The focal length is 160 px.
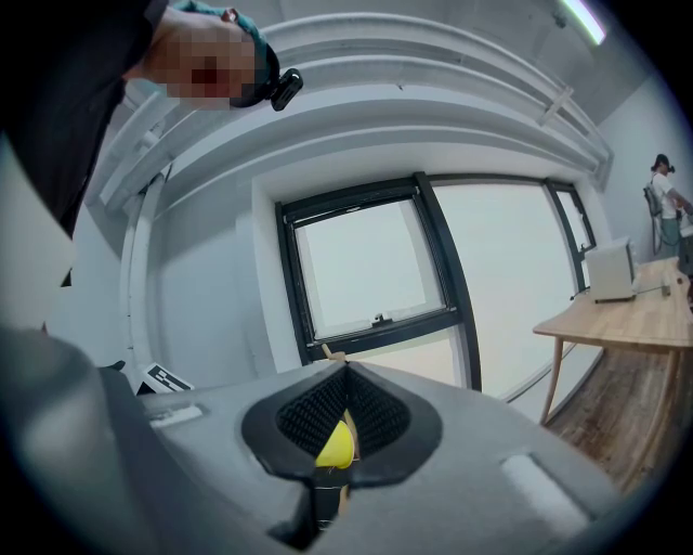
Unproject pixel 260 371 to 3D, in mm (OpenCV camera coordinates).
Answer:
(-346, 361, 543)

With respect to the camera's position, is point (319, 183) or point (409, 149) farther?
point (319, 183)

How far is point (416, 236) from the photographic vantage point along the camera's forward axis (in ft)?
3.15

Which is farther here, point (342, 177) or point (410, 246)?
point (410, 246)

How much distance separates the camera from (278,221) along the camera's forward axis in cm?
89.7

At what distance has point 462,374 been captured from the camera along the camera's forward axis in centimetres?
81.4

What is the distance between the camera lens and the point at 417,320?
2.774ft

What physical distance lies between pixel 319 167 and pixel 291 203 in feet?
1.06

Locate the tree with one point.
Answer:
(338, 357)

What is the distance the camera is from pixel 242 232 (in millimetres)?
622

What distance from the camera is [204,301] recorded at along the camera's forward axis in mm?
608

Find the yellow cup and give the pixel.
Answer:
[338,446]

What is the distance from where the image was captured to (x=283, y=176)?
0.72m

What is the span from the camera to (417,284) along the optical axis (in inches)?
36.66

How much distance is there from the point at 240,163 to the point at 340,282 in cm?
90.4

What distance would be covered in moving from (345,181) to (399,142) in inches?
14.57

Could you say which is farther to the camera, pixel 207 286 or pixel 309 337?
pixel 309 337

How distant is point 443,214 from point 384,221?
0.36 meters

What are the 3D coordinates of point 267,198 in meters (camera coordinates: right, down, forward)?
(-0.466, -0.460, 0.829)
